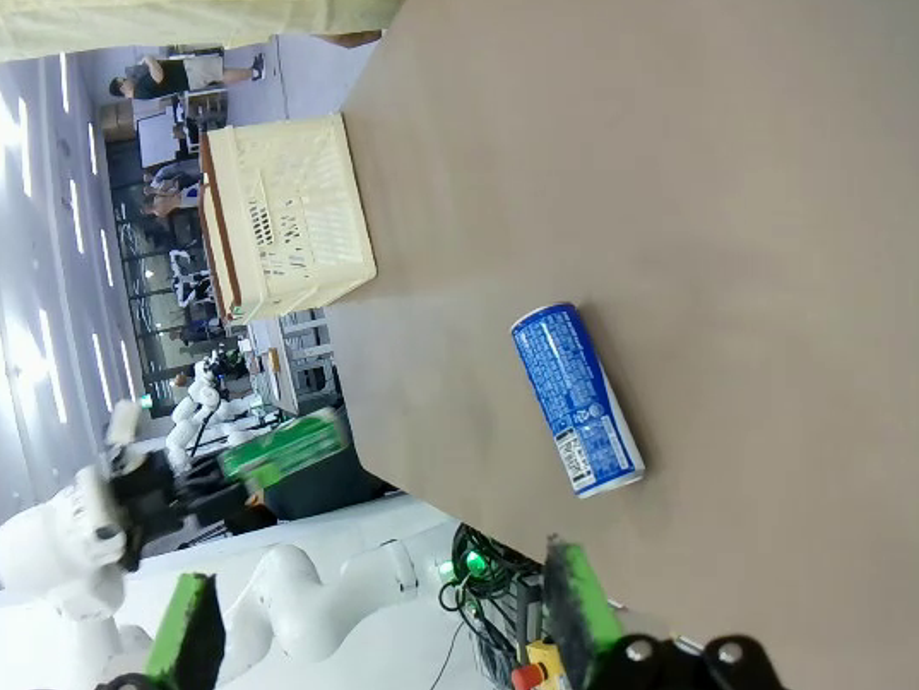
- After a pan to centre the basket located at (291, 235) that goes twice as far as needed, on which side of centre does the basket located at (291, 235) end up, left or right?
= right
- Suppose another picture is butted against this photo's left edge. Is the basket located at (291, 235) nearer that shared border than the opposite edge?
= yes
